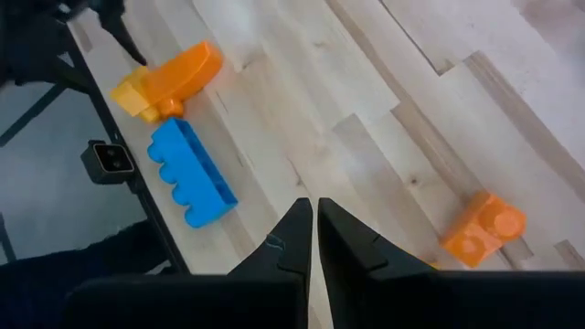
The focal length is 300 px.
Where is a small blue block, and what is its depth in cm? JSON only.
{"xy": [202, 192], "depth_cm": 33.8}
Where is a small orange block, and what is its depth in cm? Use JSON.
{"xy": [490, 224], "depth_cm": 23.4}
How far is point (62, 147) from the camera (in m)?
1.633
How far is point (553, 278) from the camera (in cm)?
3.6
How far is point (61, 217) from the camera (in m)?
1.615
